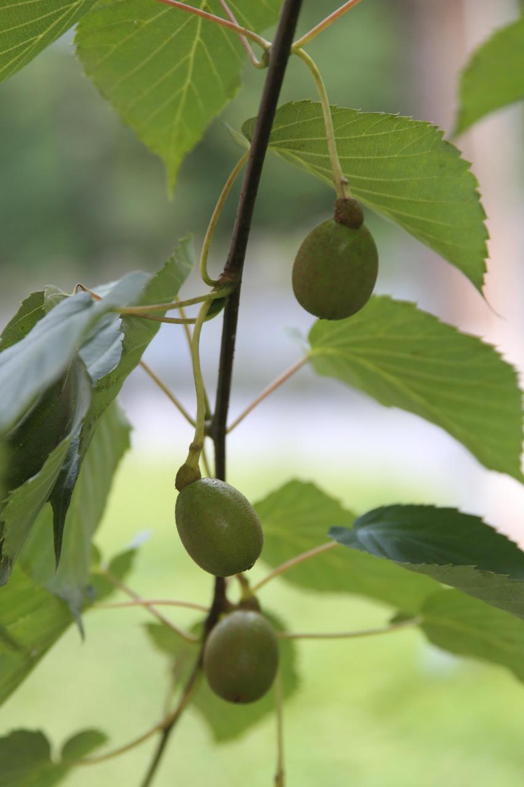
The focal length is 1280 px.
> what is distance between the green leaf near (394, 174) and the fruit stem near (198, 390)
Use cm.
Roughly 9.8 cm
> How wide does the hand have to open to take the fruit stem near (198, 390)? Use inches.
Roughly 0.1 in
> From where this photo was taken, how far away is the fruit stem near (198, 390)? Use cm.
Roughly 37.4 cm
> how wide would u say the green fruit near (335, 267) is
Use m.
Roughly 0.025 m
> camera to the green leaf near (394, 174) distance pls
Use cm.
Roughly 40.9 cm
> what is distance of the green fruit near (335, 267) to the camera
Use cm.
Roughly 37.9 cm
